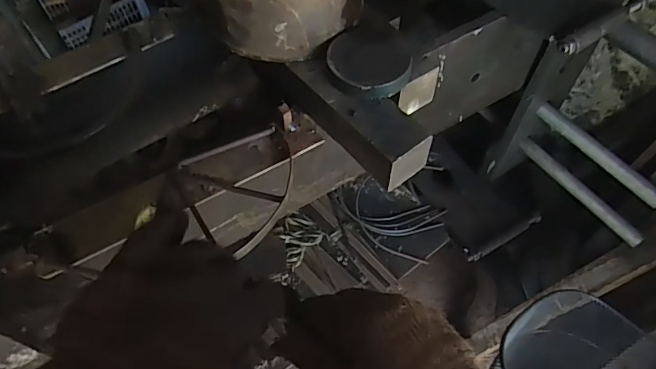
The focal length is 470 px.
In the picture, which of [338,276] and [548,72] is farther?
[338,276]

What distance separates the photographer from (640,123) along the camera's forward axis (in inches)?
38.42

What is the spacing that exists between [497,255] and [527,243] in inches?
6.23

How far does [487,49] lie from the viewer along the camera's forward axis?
608 mm

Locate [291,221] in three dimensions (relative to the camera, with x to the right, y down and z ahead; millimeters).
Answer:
(-79, 81, 1037)

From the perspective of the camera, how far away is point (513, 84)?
28.79 inches

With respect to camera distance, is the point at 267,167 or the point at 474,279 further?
the point at 474,279

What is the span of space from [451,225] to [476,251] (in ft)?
0.26

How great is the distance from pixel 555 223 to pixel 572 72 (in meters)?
0.47

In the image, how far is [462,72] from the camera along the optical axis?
2.019 ft

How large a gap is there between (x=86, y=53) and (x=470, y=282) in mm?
1140

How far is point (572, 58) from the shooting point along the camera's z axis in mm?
712

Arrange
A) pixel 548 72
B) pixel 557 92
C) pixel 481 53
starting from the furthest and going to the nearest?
1. pixel 557 92
2. pixel 548 72
3. pixel 481 53

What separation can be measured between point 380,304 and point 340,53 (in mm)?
257

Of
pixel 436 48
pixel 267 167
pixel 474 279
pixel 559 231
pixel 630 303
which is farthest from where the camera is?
pixel 474 279

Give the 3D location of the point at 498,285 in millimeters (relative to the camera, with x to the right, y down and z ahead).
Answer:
(475, 281, 1322)

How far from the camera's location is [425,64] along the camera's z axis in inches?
18.53

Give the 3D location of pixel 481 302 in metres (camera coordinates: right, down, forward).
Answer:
(0.434, 0.334, 1.336)

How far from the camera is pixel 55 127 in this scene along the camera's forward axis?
510 millimetres

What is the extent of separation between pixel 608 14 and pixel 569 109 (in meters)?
0.66

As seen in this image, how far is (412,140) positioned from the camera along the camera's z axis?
41.5 centimetres

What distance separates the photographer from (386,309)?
0.952 feet

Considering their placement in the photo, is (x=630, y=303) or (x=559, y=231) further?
(x=559, y=231)
